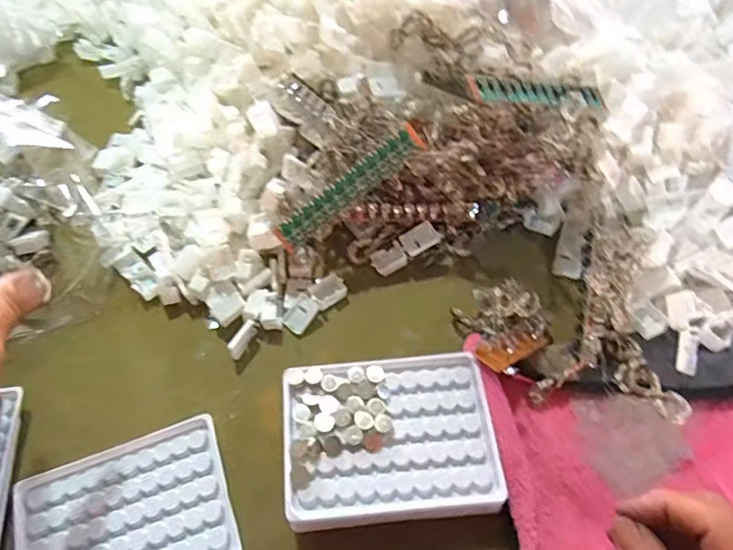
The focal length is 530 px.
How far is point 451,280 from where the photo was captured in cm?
42.7

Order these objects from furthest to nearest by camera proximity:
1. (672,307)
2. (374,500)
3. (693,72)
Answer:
(693,72)
(672,307)
(374,500)

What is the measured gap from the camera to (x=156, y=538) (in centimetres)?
32.0

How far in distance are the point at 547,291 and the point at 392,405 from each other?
0.17 m

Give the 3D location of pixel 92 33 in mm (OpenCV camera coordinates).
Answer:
(-306, -269, 579)

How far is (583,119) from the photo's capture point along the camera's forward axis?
1.394 ft

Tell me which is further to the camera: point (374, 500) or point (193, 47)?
point (193, 47)

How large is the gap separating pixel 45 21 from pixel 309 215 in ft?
1.39

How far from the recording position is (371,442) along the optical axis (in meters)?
0.33

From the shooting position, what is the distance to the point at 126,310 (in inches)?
16.04

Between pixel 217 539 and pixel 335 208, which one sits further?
pixel 335 208

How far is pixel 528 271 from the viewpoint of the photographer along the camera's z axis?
431 mm

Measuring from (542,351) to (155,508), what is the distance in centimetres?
28.2

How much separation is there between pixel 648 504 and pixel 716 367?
139 millimetres

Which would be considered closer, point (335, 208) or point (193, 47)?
point (335, 208)

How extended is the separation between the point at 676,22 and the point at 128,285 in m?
0.56

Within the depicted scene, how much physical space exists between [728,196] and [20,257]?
548 mm

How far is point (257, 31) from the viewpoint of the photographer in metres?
0.46

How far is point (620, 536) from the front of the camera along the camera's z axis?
288 mm

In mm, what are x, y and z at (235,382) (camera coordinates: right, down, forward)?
(-95, 78, 379)

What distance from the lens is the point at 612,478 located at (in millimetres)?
338

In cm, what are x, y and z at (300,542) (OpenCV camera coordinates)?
(-4.1, 16.4, 32.3)

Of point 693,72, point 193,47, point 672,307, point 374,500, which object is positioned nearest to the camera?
point 374,500
